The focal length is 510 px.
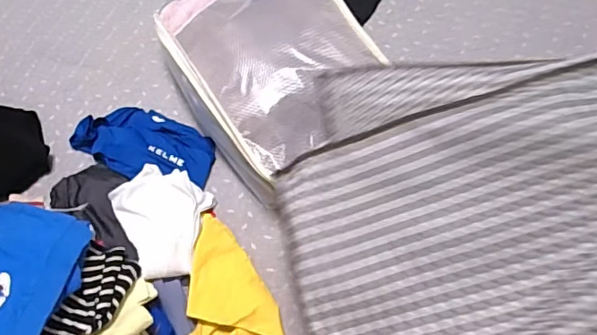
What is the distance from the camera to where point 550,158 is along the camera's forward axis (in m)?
0.626

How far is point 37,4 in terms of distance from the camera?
42.95 inches

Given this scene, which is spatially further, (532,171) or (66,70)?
(66,70)

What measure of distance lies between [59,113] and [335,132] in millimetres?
617

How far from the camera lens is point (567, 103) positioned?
2.093 feet

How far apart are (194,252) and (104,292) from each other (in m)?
0.170

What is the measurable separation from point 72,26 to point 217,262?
2.129 ft

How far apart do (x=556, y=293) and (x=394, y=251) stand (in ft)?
0.575

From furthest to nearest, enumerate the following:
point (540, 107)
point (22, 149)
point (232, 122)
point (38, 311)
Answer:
point (22, 149) > point (232, 122) > point (38, 311) > point (540, 107)

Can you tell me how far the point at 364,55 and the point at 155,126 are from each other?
0.429 meters

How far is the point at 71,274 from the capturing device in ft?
2.490

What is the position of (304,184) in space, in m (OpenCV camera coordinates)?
(0.005, 0.021, 0.696)

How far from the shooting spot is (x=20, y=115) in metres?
0.972

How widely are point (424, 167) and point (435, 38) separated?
1.767 ft

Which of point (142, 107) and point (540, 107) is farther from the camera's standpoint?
point (142, 107)

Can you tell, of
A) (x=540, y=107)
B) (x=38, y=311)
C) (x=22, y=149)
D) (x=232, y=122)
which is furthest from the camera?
(x=22, y=149)

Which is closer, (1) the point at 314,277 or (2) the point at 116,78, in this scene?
(1) the point at 314,277

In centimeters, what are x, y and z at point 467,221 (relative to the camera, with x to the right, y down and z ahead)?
(20.3, 6.5, 67.0)

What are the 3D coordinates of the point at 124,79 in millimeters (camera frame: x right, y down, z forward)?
(-379, -192, 1049)

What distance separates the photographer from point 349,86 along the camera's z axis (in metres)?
0.738

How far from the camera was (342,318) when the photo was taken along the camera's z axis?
669 millimetres

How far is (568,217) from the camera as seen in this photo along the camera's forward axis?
0.636 meters

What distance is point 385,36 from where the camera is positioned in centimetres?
111.7
